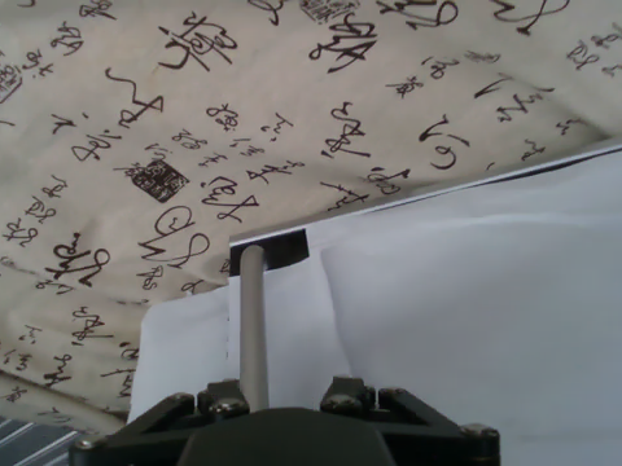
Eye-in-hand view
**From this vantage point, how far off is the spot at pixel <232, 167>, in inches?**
The spot at pixel <232, 167> sits about 15.8 in away.

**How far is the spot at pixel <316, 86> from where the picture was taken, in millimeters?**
I'd estimate 368 mm.

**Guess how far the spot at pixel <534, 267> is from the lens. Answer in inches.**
Maybe 12.9 in.

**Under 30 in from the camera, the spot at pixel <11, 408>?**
yes

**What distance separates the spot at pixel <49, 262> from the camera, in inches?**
I'd estimate 16.2 in.

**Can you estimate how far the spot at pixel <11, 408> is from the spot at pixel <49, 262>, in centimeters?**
My estimate is 17.4 cm.

